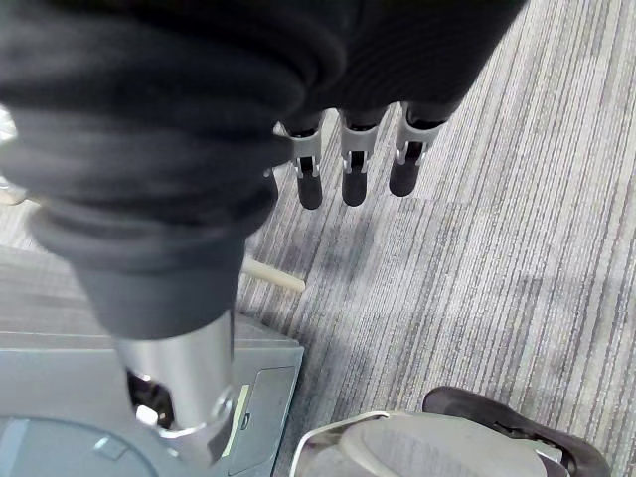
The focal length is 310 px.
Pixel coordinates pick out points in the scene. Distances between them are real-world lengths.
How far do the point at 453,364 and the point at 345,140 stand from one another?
393 mm

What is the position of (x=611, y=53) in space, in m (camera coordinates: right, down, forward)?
(0.451, -0.293, 0.446)

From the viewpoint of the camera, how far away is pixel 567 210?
0.420 meters

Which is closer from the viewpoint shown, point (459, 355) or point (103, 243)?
point (103, 243)

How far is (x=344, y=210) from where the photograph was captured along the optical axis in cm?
57.9

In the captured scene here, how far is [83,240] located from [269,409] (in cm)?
44.1

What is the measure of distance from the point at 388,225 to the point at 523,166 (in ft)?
0.680

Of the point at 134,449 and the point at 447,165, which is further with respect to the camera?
the point at 447,165

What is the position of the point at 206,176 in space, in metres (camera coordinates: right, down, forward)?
(-0.019, -0.015, 0.060)

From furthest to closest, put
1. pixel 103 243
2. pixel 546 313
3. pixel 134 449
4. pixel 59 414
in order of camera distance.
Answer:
pixel 546 313, pixel 134 449, pixel 59 414, pixel 103 243

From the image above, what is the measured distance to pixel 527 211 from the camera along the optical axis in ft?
1.451

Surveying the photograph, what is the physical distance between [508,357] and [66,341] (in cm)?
47.8

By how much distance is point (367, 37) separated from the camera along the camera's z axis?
0.063 m

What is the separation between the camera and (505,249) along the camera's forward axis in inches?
17.34

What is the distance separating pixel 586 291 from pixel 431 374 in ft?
0.702

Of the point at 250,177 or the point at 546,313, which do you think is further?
the point at 546,313

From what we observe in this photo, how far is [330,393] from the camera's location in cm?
49.0

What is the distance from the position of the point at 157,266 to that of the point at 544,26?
0.714 meters

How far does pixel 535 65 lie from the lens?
0.494m

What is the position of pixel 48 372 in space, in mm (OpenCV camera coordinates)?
(-180, 84, 222)

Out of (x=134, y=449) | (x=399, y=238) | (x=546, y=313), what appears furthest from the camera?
(x=399, y=238)

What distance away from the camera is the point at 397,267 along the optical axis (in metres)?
0.500

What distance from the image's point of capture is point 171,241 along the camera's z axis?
6.4 cm
